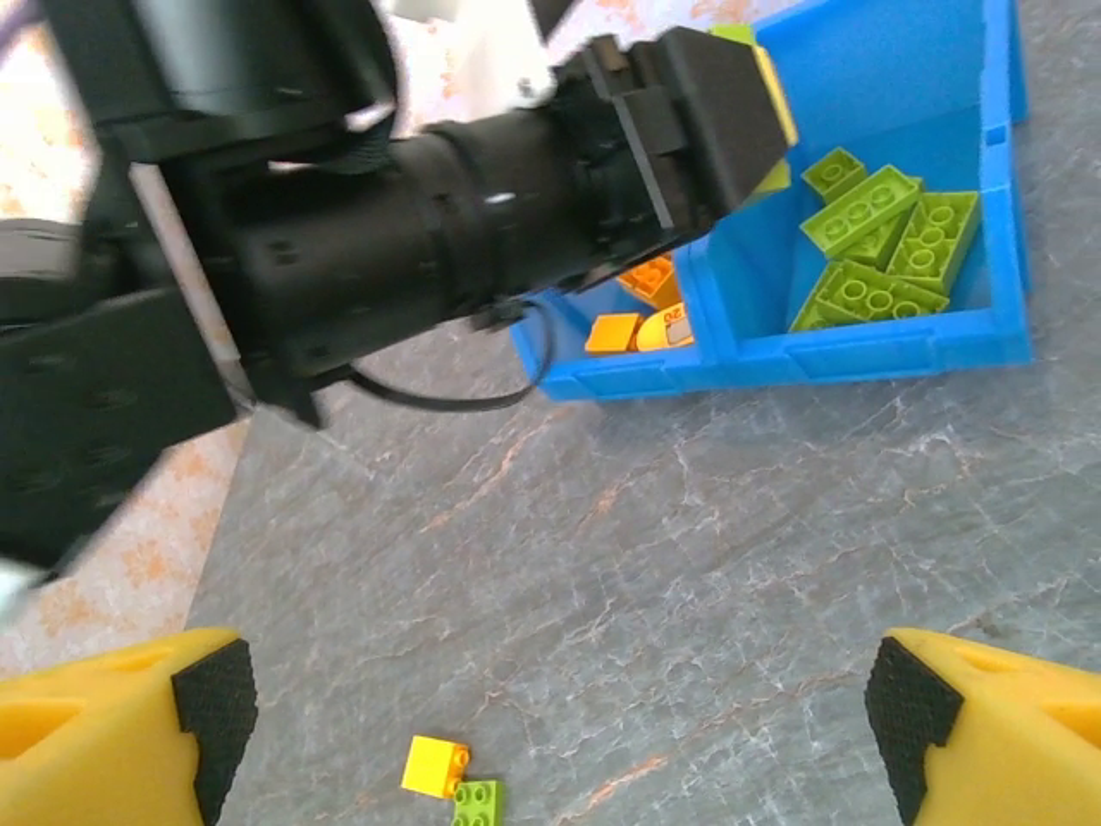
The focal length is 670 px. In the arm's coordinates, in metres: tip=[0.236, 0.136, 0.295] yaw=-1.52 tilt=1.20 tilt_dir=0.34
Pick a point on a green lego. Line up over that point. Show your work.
Green lego: at (888, 193)
Where the gripper would land: below the image
Gap right in the image ≈ 0.074 m
Gap up in the image ≈ 0.330 m
Image right, in the arm's axes = (cos(yaw), sin(yaw)) = (cos(-1.52), sin(-1.52)) = (0.051, -0.999)
Image up, in the arm's axes = (-sin(yaw), cos(yaw)) = (0.999, 0.051)
Move = gap right × image right + gap up × image up = 0.074 × (0.051, -0.999) + 0.330 × (0.999, 0.051) = (0.333, -0.057) m
New position = tip + move = (0.236, 0.136) + (0.333, -0.057) = (0.569, 0.079) m
Distance to move = √(0.333² + (-0.057)²) = 0.338 m
Lined up to begin with (within 0.02 m)? 0.338 ≥ 0.02, so no
